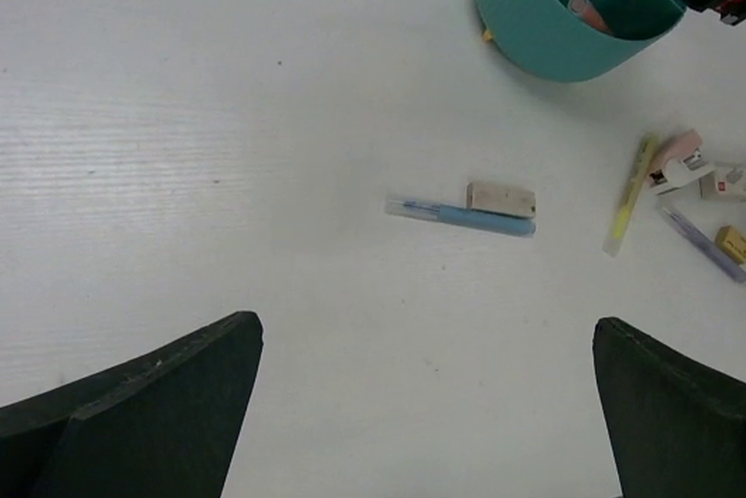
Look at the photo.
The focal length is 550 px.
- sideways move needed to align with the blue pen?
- 0.018 m to the right
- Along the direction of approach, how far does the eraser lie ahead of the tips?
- 0.220 m
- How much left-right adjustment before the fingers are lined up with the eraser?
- 0.047 m to the right
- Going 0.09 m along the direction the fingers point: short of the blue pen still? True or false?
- true
